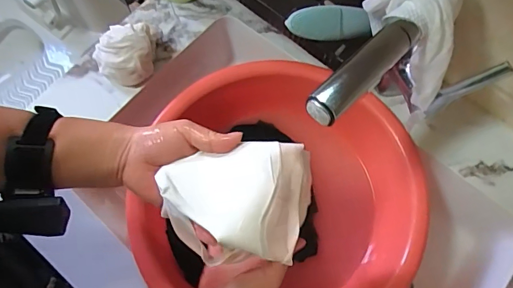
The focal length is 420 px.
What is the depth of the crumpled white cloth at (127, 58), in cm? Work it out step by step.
Edge pixels: (126, 23), (126, 87)
Actual span ≈ 8.5 cm
Span in pixels = 87 - 23 = 64 px
Depth = focal length × actual span / span in pixels = 420 × 8.5 / 64 = 55.8 cm
